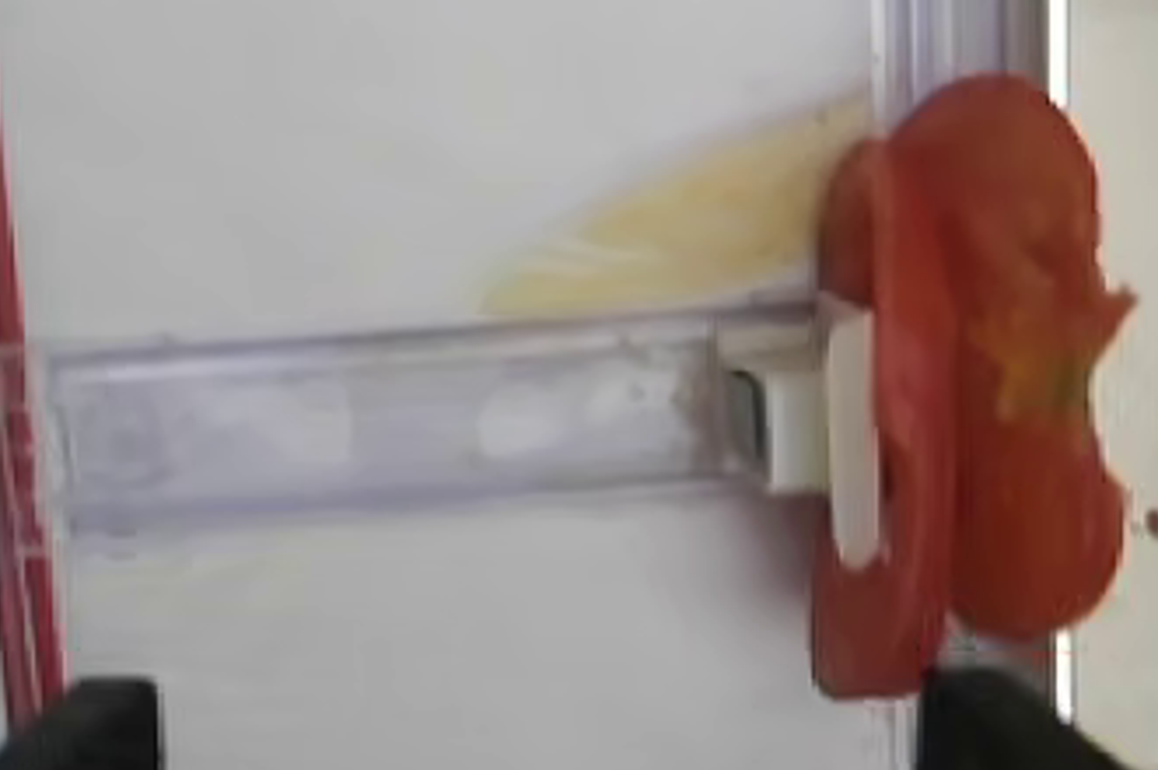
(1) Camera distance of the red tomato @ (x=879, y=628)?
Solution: 27.3 cm
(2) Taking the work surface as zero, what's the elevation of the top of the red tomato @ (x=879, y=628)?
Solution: 5.1 cm
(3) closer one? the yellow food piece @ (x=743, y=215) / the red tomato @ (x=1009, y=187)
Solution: the red tomato
